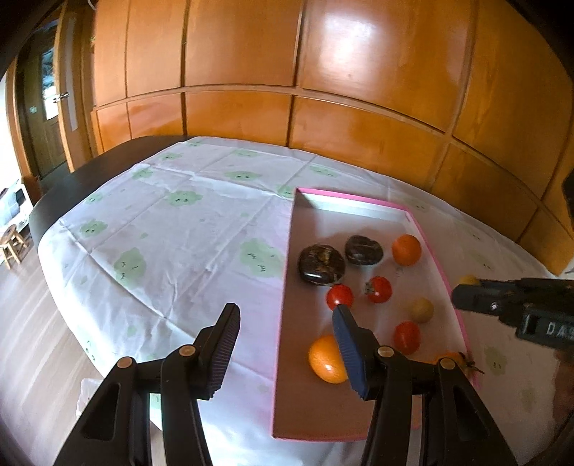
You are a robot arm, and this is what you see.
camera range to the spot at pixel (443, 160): 39.4 cm.
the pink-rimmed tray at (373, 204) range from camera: 30.9 cm.
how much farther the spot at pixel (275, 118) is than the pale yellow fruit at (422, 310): 31.1 cm.
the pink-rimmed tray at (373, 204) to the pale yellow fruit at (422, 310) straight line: 18.0 cm.
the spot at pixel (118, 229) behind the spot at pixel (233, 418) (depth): 13.2 cm.
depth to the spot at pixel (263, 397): 14.0 cm.
